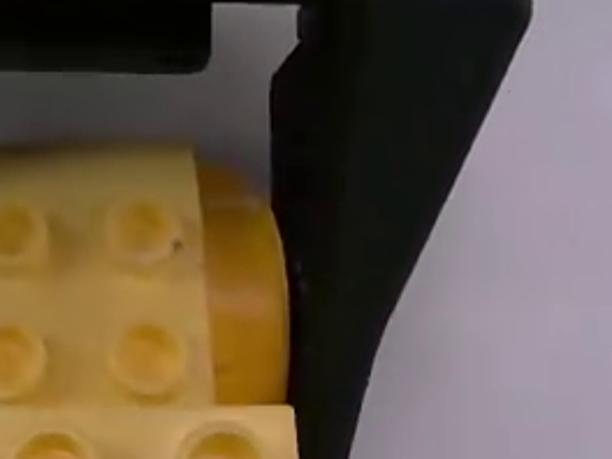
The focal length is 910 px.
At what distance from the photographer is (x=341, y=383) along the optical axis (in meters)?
0.118

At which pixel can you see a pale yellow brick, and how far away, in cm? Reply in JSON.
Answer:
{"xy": [79, 297], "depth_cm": 10.3}

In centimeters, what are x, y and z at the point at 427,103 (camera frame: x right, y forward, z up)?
(1.3, 10.5, 1.4)

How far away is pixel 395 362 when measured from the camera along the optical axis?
0.157 metres

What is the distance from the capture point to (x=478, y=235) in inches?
6.81

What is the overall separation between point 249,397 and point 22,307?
0.095 feet

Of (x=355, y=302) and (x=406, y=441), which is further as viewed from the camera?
(x=406, y=441)

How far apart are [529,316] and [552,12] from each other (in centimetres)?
7.4

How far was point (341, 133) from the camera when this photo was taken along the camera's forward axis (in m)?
0.106

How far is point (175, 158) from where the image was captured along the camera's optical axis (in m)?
0.113

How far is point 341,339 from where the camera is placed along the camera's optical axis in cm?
11.6

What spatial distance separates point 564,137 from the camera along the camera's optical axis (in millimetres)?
188

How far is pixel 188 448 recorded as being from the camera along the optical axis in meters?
0.089

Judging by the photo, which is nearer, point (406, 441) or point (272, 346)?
point (272, 346)

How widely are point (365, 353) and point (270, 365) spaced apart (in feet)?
0.045

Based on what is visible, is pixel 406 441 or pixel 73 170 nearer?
pixel 73 170

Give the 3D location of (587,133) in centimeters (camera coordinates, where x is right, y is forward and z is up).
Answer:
(5.4, 18.9, 1.9)
